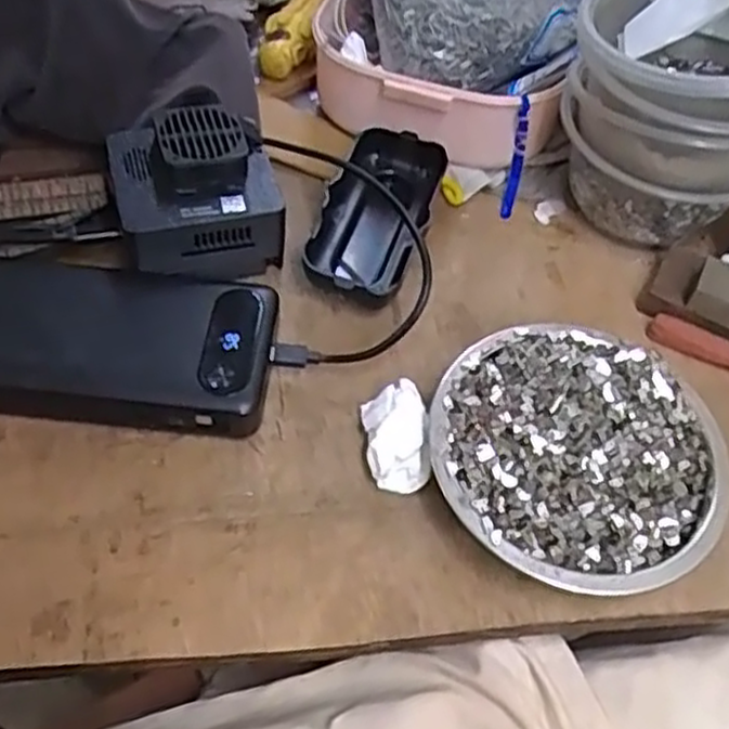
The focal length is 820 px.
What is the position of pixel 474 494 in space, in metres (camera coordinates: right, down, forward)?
(0.043, 0.051, 0.325)

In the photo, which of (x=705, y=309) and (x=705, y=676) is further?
(x=705, y=309)

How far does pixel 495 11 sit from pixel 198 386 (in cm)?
25.2

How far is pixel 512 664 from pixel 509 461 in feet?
0.274

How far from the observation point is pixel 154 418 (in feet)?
1.158

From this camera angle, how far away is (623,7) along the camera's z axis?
401mm

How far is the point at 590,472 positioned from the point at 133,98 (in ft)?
0.994

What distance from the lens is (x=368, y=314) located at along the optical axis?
15.88 inches

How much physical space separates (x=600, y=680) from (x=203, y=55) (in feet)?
1.186

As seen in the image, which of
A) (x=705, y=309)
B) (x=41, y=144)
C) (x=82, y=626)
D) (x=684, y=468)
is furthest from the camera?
(x=41, y=144)

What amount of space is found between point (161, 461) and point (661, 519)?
0.689ft

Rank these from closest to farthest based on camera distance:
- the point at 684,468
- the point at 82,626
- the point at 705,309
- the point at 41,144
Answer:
the point at 82,626, the point at 684,468, the point at 705,309, the point at 41,144

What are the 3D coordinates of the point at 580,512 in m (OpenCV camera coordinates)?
(0.086, 0.059, 0.329)

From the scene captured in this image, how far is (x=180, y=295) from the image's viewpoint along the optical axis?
1.224ft

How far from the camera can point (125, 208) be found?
14.96 inches

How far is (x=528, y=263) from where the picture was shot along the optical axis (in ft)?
1.432

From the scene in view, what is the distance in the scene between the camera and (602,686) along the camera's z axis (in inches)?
13.85

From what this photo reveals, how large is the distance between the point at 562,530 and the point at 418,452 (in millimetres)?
65

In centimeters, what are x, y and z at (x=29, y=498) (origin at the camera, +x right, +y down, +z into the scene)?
(-13.9, 5.5, 34.2)

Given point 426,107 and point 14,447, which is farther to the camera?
point 426,107

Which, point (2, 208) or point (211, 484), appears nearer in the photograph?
point (211, 484)

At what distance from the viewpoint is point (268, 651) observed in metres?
0.314

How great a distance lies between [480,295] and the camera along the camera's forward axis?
423mm
